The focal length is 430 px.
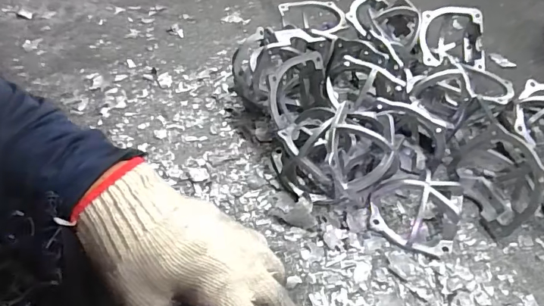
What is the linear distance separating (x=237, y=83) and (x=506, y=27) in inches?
17.10

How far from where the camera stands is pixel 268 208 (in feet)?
1.35

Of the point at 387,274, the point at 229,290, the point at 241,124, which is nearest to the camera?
the point at 229,290

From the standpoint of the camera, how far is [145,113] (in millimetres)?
497

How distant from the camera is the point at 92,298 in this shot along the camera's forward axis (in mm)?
937

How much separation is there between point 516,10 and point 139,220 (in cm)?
65.9

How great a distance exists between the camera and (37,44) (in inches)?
22.55

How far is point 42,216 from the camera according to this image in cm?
101.4

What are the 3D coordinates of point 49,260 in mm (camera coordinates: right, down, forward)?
(-502, 242, 972)

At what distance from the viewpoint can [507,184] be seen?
0.43 meters

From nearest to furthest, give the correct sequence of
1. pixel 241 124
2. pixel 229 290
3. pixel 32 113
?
pixel 229 290
pixel 32 113
pixel 241 124

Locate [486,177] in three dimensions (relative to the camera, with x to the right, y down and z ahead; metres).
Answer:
(0.220, 0.025, 0.441)

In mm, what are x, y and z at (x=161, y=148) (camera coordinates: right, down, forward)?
(-118, -5, 462)

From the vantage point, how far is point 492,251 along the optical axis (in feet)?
1.28

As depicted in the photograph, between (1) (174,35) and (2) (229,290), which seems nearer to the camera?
(2) (229,290)

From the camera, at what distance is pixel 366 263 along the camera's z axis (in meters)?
0.38

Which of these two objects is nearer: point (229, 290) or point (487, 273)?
point (229, 290)

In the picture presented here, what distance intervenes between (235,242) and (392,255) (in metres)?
0.16

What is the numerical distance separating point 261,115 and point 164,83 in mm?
131

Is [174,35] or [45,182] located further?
[174,35]

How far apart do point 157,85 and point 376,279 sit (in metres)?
0.34

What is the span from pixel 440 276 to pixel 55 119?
33.5cm

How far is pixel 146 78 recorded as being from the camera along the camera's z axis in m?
0.54
